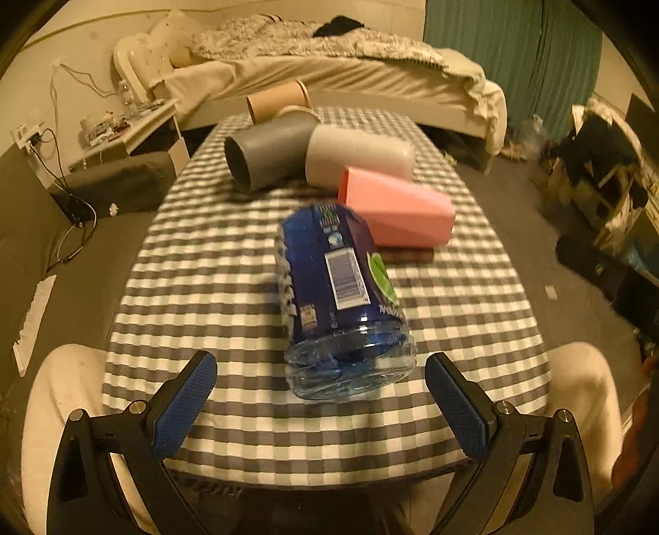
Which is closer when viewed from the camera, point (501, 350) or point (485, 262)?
point (501, 350)

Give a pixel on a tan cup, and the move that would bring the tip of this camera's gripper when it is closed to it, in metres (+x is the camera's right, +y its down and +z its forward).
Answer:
(278,101), offset (-0.065, -0.312, 0.182)

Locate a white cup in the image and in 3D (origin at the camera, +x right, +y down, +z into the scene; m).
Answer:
[358,154], at (0.035, -0.119, 0.214)

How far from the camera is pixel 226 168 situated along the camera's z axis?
0.299 m

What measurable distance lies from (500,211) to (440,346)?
1330mm

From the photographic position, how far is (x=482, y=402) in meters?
0.066

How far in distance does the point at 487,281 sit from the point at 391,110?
121.1 centimetres

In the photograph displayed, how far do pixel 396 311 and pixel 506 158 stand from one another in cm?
230.1

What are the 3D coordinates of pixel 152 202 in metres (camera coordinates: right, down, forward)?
(-0.478, -0.225, 0.577)

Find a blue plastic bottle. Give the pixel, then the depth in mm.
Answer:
[338,296], 119 mm

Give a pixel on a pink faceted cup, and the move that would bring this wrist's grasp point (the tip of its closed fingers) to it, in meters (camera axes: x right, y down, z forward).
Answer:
[397,212], offset (0.058, -0.087, 0.049)

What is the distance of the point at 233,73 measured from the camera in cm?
86.1

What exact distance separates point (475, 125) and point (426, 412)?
151.4 centimetres

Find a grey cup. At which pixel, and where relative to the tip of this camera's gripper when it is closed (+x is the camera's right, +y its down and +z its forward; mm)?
(263,154), offset (-57, -162, 96)

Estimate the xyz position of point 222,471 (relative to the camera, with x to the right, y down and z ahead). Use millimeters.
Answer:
(-63, 122, 119)

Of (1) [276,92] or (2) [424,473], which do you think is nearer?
(2) [424,473]

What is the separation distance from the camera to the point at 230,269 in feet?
0.681

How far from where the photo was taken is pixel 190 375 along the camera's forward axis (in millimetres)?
85

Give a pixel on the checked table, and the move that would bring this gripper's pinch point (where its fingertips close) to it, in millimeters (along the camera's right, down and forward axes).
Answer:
(214, 263), offset (-94, -51, 81)

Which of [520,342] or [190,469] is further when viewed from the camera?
[520,342]

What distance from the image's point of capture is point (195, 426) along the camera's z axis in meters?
0.136

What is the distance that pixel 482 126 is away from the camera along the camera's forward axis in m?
1.009

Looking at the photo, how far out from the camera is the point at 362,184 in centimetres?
17.7
